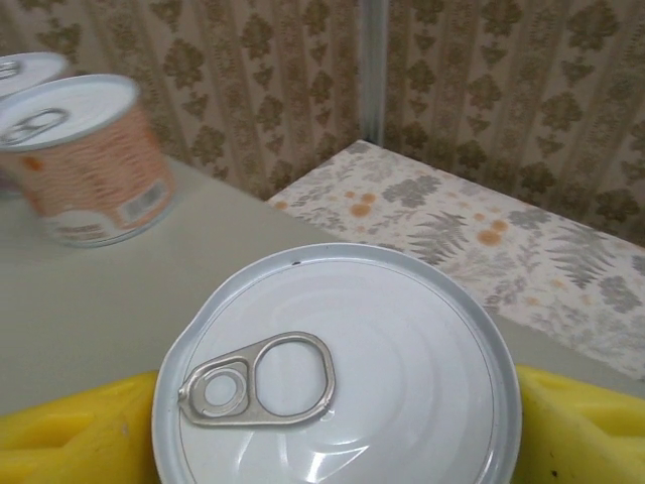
Horizontal and vertical move so the jaws point at the white pull-tab lid located at (338, 368), in mm? Count right and up as positive. Answer: 1, 13
